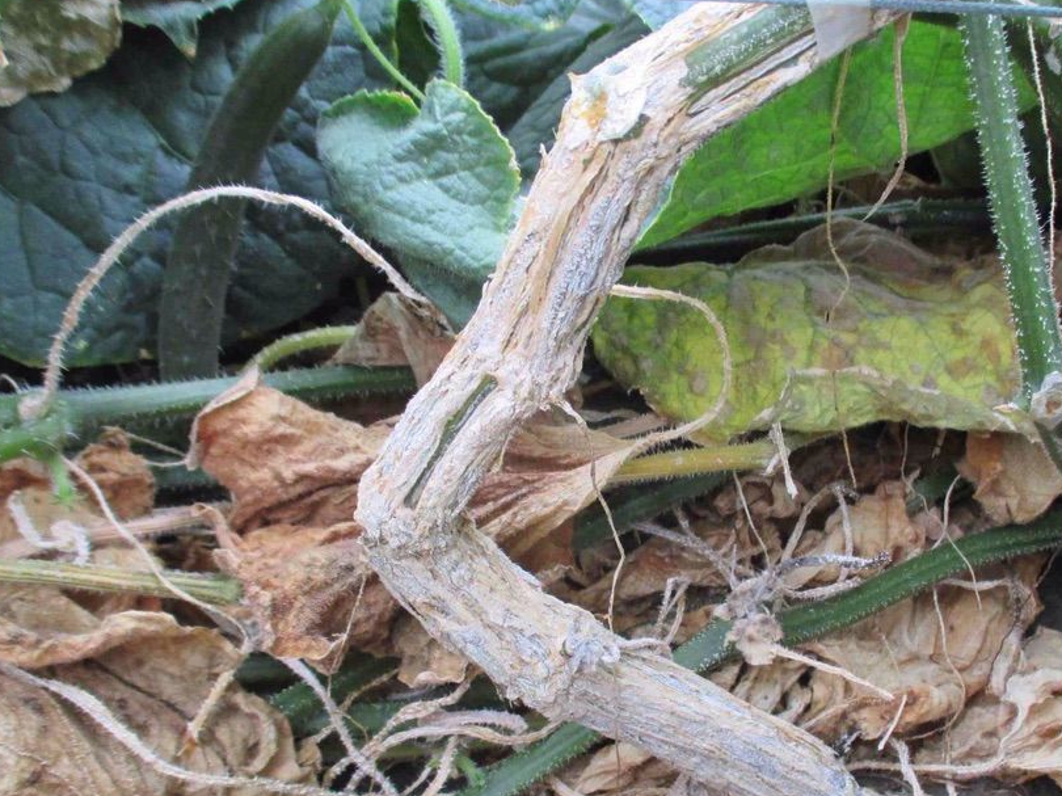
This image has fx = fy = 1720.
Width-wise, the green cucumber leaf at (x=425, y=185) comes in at 5.3 cm.
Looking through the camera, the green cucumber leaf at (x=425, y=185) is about 41.5 cm away.
